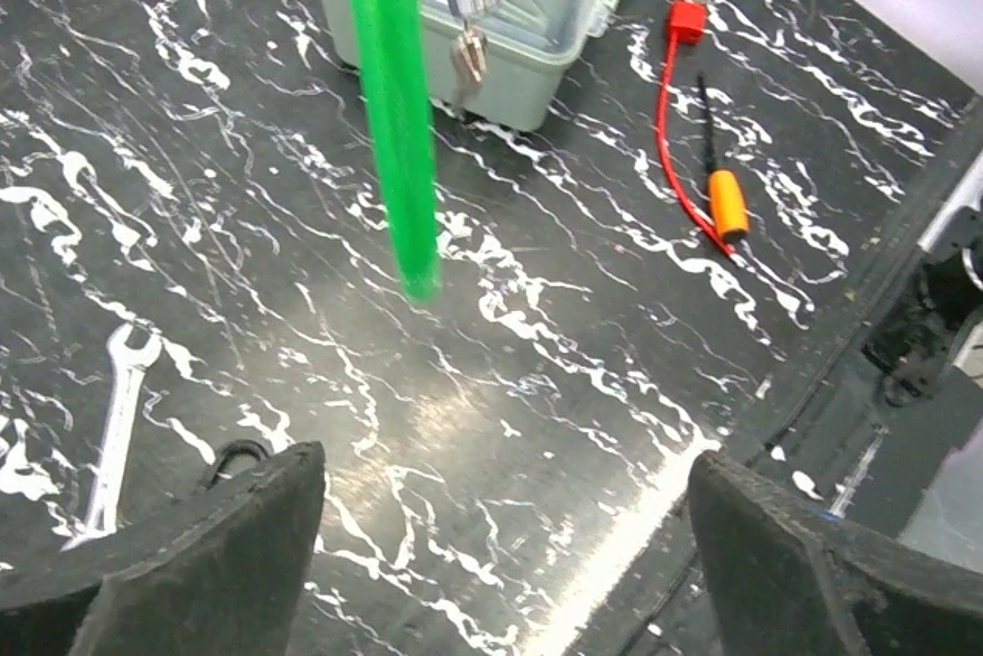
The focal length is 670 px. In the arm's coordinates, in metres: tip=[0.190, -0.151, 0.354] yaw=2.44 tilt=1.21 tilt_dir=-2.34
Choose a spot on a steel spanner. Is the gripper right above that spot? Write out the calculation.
Steel spanner: pixel (131, 358)
Going straight down, the gripper lands at: (431, 560)
Gap right in the image ≈ -0.216 m
Gap up in the image ≈ 0.135 m
Image right, in the arm's axes = (cos(yaw), sin(yaw)) = (cos(2.44), sin(2.44)) = (-0.764, 0.645)
Image up, in the arm's axes = (-sin(yaw), cos(yaw)) = (-0.645, -0.764)
Move = gap right × image right + gap up × image up = -0.216 × (-0.764, 0.645) + 0.135 × (-0.645, -0.764) = (0.078, -0.242) m
New position = tip + move = (0.190, -0.151) + (0.078, -0.242) = (0.268, -0.393) m
Distance to move = √(0.078² + (-0.242)²) = 0.254 m
Lined up (within 0.02 m)? 0.254 ≥ 0.02, so no
